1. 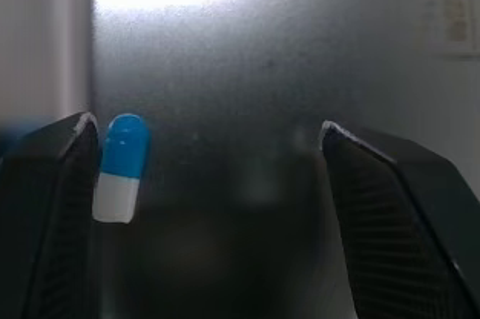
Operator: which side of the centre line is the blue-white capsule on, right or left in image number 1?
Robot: Left.
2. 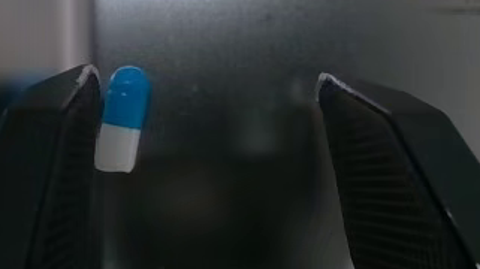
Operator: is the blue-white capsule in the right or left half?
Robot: Left.
